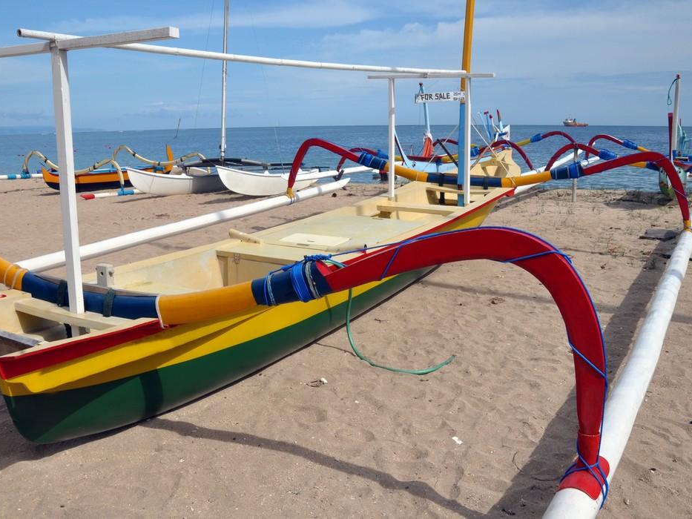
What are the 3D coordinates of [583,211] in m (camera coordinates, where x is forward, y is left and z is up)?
(9.59, -3.84, 0.77)

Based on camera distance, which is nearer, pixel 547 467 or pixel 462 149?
pixel 547 467

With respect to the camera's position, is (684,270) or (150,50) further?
(684,270)

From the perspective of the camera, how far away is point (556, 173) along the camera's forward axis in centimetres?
635

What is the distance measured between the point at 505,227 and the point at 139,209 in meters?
9.89

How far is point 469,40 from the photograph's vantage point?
6558 mm

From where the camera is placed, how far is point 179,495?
8.52ft

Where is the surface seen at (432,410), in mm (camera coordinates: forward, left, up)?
(3339, -489, -850)

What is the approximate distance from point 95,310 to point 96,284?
0.30 m

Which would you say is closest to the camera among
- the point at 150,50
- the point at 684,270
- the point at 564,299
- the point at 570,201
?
the point at 564,299

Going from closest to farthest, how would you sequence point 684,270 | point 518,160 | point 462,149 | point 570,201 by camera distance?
point 684,270 < point 462,149 < point 570,201 < point 518,160

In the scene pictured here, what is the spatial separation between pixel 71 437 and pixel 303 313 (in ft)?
4.89

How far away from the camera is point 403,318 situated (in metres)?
4.81

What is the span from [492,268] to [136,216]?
21.3ft

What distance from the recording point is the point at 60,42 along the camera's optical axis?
2.59 metres

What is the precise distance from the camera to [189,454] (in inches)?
115

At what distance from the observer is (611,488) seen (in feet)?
8.52

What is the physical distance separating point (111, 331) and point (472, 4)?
555 cm

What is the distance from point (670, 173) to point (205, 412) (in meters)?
5.14

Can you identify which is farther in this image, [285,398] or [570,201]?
[570,201]

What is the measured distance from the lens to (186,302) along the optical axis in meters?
2.69

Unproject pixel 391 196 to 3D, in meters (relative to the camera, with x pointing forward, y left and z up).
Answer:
(6.52, -0.51, 0.69)

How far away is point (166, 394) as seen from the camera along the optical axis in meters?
3.09
